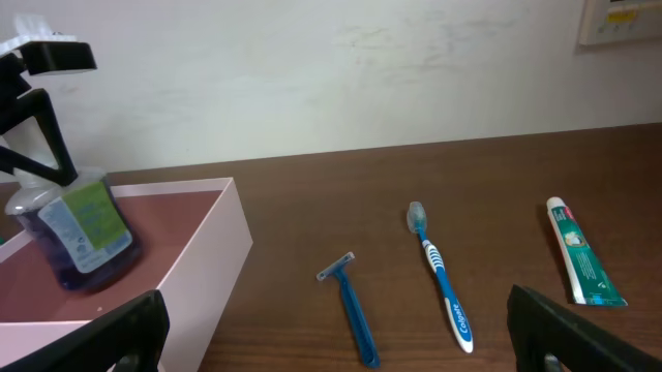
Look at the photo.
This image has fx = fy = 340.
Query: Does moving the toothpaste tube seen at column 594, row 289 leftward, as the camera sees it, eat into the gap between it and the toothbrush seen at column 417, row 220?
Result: Yes.
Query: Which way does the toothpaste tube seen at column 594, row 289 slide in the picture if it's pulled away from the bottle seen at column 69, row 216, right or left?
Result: Right.
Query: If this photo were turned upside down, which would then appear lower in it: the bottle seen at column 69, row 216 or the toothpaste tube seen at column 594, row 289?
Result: The bottle.
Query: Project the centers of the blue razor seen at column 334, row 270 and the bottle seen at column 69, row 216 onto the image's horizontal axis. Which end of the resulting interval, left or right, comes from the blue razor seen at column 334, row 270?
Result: Right.
